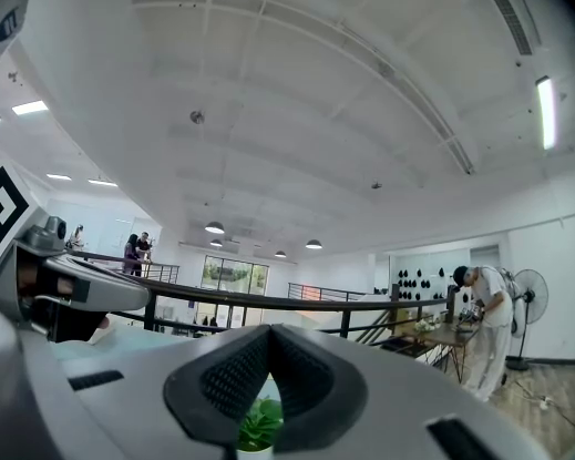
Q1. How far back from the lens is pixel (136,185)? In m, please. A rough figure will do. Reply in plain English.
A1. Approximately 2.4 m.

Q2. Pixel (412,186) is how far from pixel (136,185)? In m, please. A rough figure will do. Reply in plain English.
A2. That's roughly 6.0 m.

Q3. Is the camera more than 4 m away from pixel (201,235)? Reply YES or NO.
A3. YES

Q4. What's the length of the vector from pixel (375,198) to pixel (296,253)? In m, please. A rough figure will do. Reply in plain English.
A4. approx 4.1 m

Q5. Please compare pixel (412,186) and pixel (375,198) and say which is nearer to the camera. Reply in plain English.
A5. Pixel (412,186) sits closer.

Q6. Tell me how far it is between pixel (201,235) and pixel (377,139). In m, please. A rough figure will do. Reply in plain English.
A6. Roughly 6.5 m.

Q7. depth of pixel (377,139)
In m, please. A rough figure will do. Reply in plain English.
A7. Roughly 2.6 m from the viewpoint.

